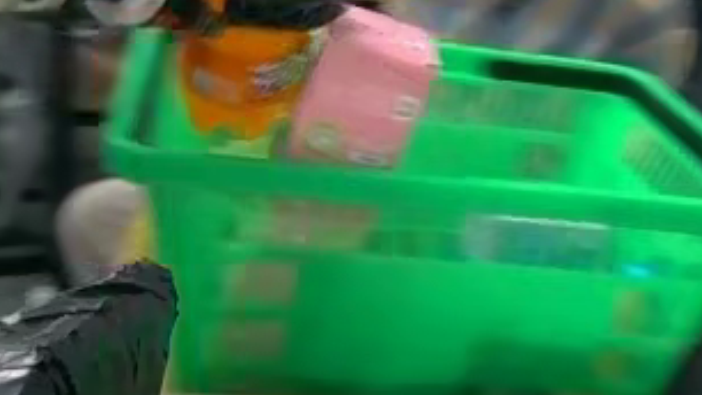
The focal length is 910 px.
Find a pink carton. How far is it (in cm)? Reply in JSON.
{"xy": [363, 99], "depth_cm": 49.6}
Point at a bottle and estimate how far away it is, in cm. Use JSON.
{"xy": [242, 72], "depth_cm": 48.0}
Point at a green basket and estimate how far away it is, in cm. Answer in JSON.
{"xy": [563, 233], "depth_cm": 55.2}
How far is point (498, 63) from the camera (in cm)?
78.1
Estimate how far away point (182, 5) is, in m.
0.423
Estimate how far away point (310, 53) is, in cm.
48.5
